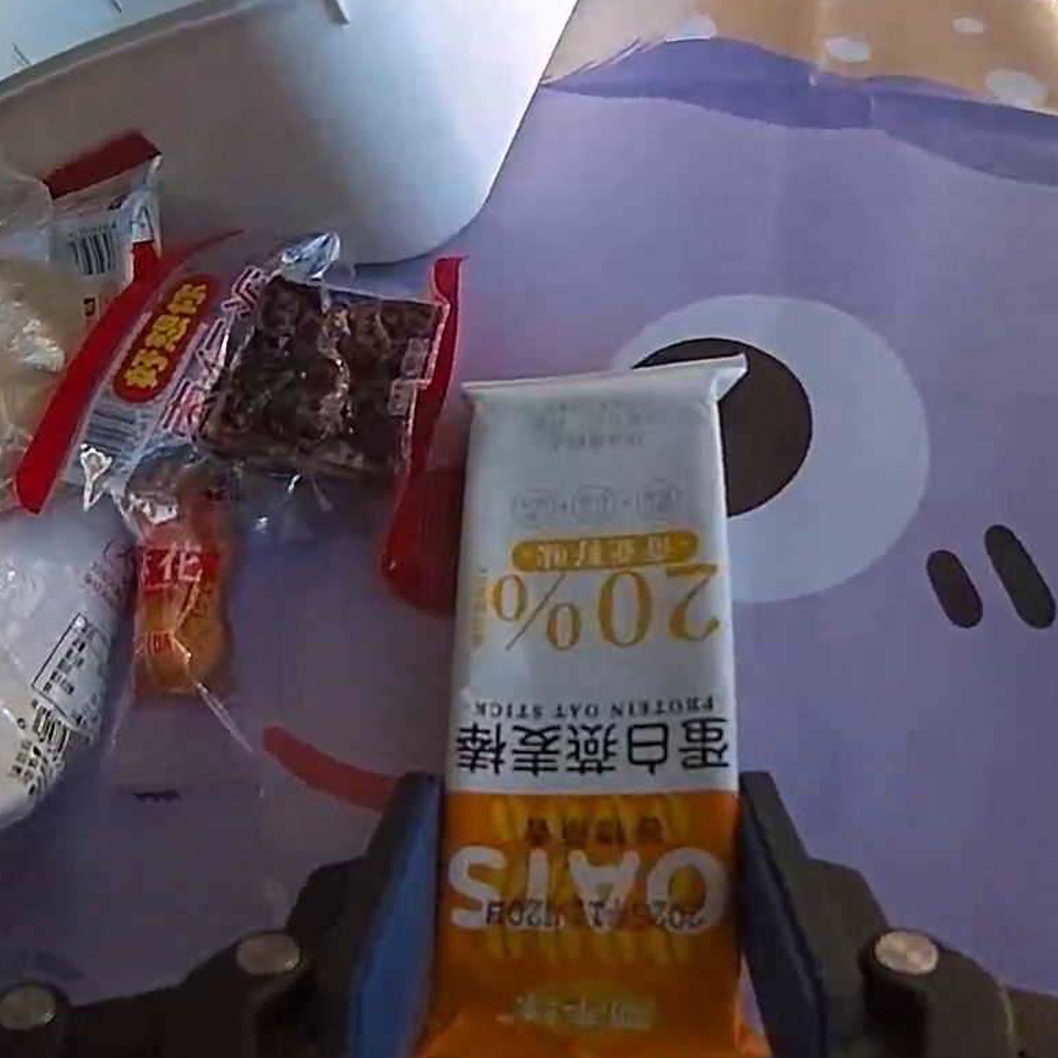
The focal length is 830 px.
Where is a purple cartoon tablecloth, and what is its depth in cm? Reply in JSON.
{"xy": [922, 731], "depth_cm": 12.8}
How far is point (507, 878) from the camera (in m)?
0.108
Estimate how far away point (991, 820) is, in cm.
12.0
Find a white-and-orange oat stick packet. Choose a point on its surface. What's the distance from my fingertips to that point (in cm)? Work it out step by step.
Where the fingertips would meet: at (592, 805), depth ≈ 12.9 cm
White-and-orange oat stick packet: at (595, 622), depth ≈ 12.3 cm
Forward = object depth - fingertip depth = 12.3 - 12.9 = -0.6 cm
Right of the fingertips ≈ 0.0 cm
Down from the fingertips ≈ -3.0 cm
Straight-line distance = √(forward² + right² + down²) = √((-0.6)² + 0.0² + (-3.0)²) = 3.1 cm
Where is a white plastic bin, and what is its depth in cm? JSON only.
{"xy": [336, 49], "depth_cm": 12.5}
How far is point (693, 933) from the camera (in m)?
0.101
